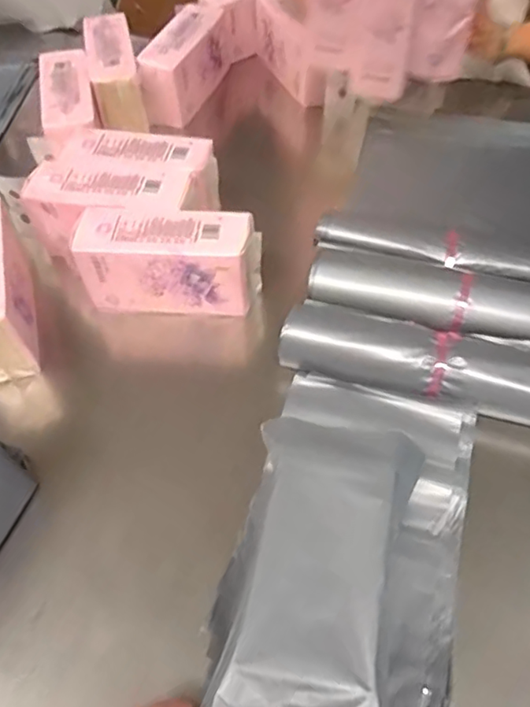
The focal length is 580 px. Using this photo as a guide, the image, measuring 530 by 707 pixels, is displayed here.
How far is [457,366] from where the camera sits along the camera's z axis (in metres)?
0.732

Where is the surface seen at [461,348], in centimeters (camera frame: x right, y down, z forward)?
(25.8, -0.7, 75.6)

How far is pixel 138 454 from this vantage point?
2.506 feet

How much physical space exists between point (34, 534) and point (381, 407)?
464 mm

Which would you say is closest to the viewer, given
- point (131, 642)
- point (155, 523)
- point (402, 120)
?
point (131, 642)

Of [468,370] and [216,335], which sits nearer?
[468,370]

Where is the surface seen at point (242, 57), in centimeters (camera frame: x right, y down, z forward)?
(-5.1, -65.8, 128.3)

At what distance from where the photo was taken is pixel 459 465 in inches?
27.93

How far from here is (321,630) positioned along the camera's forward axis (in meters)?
0.537

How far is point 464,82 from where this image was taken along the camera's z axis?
124.9cm

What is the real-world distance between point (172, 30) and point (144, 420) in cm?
82.7

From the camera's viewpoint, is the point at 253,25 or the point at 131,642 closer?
the point at 131,642

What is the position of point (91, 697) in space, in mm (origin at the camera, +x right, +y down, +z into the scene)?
(-182, 361, 608)

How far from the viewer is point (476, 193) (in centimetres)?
111.2

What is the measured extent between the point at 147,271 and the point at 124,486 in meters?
0.299

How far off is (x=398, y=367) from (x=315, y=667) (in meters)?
0.374

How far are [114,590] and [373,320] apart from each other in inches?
18.73

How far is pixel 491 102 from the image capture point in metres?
1.225

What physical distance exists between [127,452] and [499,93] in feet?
3.509

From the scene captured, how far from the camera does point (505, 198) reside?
1100mm

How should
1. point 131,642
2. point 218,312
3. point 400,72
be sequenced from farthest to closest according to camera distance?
point 400,72 > point 218,312 > point 131,642

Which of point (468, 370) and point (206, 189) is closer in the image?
point (468, 370)

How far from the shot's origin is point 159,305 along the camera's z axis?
87.6cm
